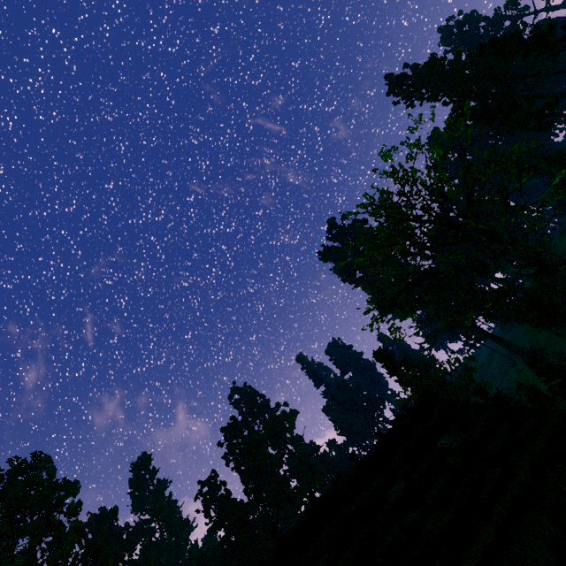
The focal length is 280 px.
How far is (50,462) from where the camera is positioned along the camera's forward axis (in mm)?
55094

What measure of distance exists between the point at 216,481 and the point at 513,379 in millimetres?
71514

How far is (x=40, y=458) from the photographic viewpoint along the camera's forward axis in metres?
54.3

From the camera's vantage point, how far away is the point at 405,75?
6406 centimetres

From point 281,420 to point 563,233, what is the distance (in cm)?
7671

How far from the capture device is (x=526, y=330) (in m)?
72.6

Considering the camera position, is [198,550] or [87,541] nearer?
[87,541]

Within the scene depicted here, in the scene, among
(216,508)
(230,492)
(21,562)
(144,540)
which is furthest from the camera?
(144,540)

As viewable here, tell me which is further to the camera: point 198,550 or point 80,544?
point 198,550

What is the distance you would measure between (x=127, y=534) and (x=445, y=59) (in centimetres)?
13625

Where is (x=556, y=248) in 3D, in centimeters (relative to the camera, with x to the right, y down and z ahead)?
(6154, -765, 6362)

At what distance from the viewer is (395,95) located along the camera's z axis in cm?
6919

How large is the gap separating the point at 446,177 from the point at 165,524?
10656 cm

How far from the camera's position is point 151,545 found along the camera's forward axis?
7294cm

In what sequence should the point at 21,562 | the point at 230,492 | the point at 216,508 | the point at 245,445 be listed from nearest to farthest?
the point at 21,562 → the point at 216,508 → the point at 230,492 → the point at 245,445

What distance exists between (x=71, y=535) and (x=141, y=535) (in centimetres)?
4304

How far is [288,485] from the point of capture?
61500mm

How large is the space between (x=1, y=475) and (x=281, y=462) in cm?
4941

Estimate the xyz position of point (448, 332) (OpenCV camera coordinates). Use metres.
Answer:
(40.83, 12.09, 69.69)

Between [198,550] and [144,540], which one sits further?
[144,540]

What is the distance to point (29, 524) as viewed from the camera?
42.1 metres

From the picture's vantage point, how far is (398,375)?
150 ft

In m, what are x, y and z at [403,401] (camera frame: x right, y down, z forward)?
(13.82, 13.62, 32.41)
